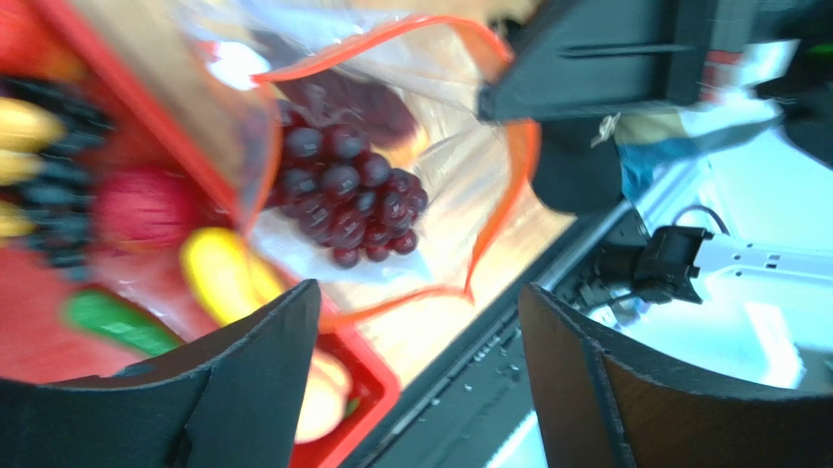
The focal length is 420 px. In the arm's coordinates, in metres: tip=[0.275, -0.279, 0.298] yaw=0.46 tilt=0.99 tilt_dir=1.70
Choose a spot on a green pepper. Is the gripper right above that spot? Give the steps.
Green pepper: pixel (99, 312)
Where the gripper would land: (289, 265)
Error right in the picture ~ -0.143 m
Error up in the picture ~ -0.035 m
Picture right, in the arm's axes = (cos(yaw), sin(yaw)) = (cos(0.46), sin(0.46)) = (0.896, 0.444)
Picture up, in the arm's axes = (-sin(yaw), cos(yaw)) = (-0.444, 0.896)
Move = error right * picture right + error up * picture up = -0.143 * (0.896, 0.444) + (-0.035) * (-0.444, 0.896) = (-0.113, -0.095) m
Goal = tip + move = (0.275, -0.279) + (-0.113, -0.095) = (0.162, -0.374) m
Distance to move = sqrt((-0.113)**2 + (-0.095)**2) = 0.148 m
Lined up (within 0.02 m)? 0.148 >= 0.02, so no
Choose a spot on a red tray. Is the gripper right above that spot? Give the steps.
Red tray: pixel (50, 353)
Where the gripper would land: (289, 265)
Error right in the picture ~ -0.179 m
Error up in the picture ~ -0.069 m
Picture right, in the arm's axes = (cos(yaw), sin(yaw)) = (cos(0.46), sin(0.46)) = (0.896, 0.444)
Picture up, in the arm's axes = (-sin(yaw), cos(yaw)) = (-0.444, 0.896)
Move = error right * picture right + error up * picture up = -0.179 * (0.896, 0.444) + (-0.069) * (-0.444, 0.896) = (-0.130, -0.141) m
Goal = tip + move = (0.275, -0.279) + (-0.130, -0.141) = (0.145, -0.420) m
Distance to move = sqrt((-0.130)**2 + (-0.141)**2) = 0.192 m
Lined up (within 0.02 m)? 0.192 >= 0.02, so no
